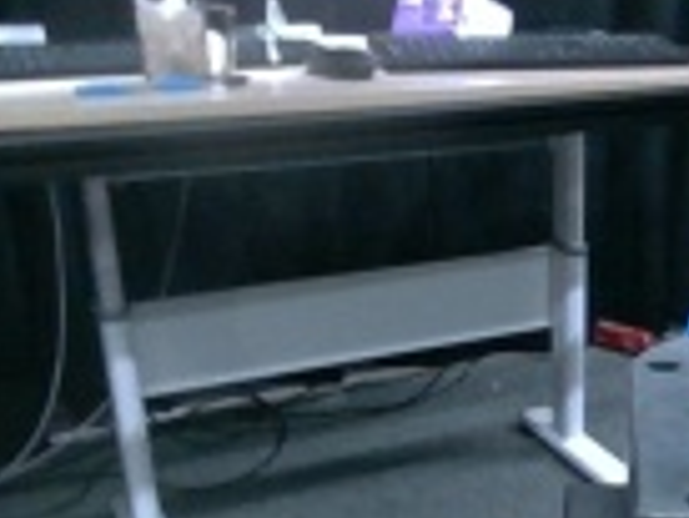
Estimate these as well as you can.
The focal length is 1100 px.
Kindly provide the distance between the keyboard at (540,47) and the point at (52,138). Around 0.71m.
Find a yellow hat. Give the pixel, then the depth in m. I'd need a view that shows the yellow hat, and this one doesn't.
